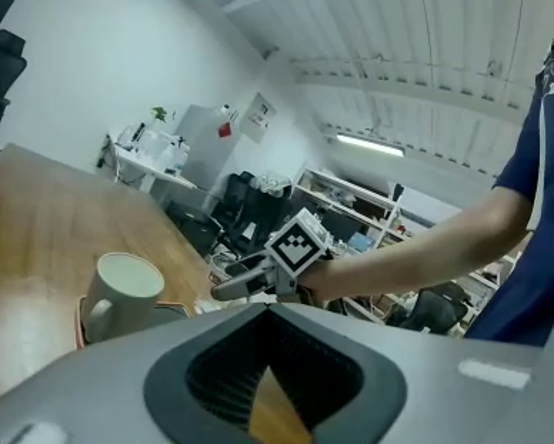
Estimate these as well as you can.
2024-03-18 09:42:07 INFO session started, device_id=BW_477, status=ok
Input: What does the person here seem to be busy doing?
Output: Using a hand-held gripper
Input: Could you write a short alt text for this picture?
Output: A tilted view of a wooden table with a pale cup on it, as a person's arm reaches out holding a gripper with a black-and-white marker.
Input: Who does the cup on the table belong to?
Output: The photo doesn't show who owns the cup, so I can't tell.
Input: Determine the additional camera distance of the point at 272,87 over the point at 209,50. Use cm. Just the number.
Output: 80
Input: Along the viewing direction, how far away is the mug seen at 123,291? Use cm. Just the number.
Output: 20
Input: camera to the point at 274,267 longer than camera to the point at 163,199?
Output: nope
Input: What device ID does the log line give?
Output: The log line gives the device ID as BW_477.
